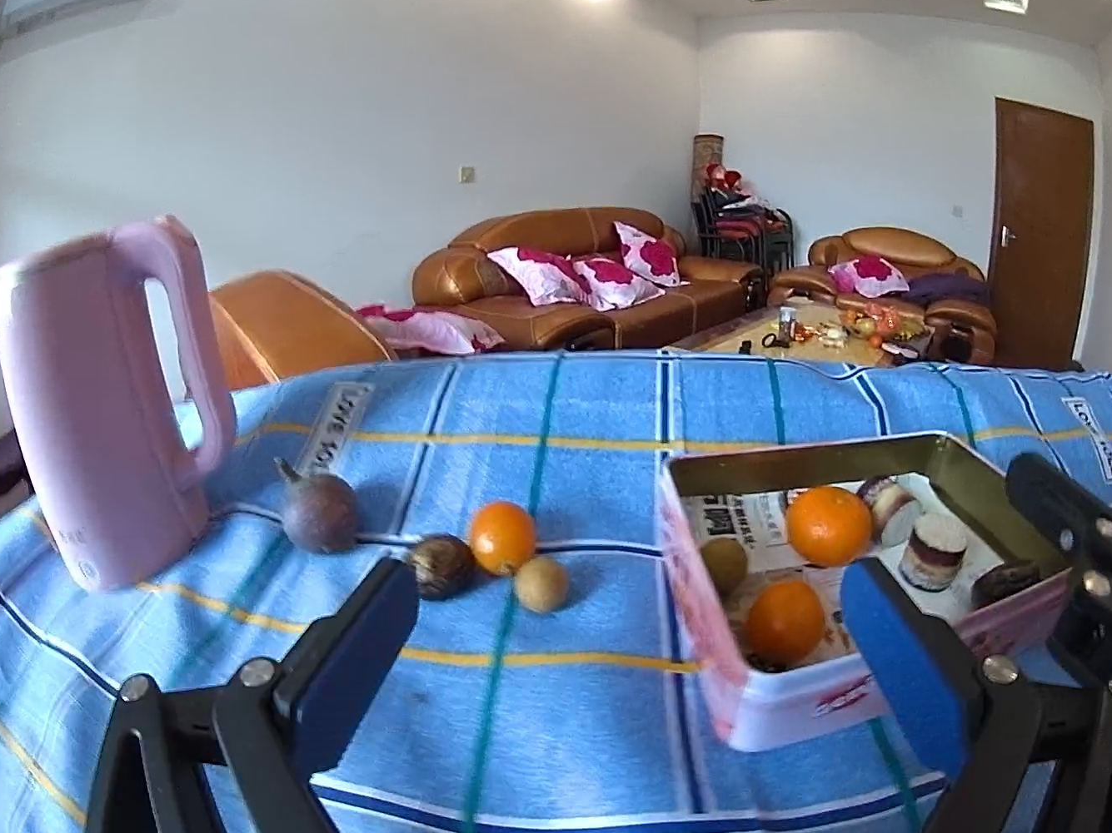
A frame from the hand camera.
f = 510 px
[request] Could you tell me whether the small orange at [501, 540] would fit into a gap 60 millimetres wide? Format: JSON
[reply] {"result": true}
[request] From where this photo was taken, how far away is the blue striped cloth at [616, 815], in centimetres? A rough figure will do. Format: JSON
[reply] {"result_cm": 13}
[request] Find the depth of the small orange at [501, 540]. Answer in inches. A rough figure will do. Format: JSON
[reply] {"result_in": 10}
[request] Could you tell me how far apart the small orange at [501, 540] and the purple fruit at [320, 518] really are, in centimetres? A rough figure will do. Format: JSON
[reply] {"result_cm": 11}
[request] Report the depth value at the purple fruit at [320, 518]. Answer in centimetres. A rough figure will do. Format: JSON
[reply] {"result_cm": 24}
